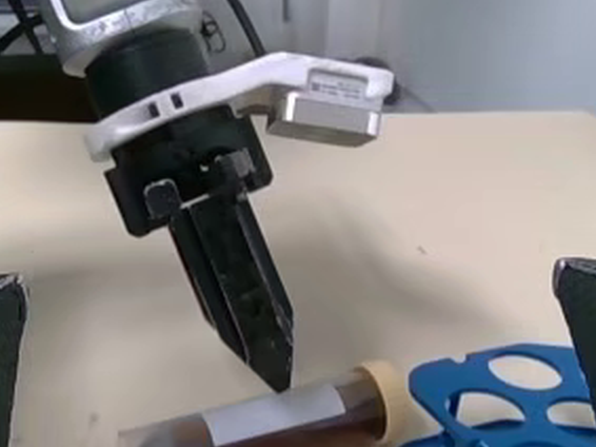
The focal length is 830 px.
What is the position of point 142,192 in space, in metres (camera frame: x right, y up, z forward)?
(-0.055, 0.011, 0.293)

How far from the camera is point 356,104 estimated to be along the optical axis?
0.295m

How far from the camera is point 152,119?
0.281m

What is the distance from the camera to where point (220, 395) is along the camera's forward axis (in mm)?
362

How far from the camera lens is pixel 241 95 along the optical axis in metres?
0.287

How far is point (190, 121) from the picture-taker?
11.26 inches

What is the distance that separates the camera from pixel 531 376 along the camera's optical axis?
0.356m

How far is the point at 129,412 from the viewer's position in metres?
0.346

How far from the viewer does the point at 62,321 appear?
0.406m

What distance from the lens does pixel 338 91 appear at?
293 mm

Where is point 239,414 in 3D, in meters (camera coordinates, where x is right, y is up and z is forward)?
(-0.022, -0.072, 0.310)
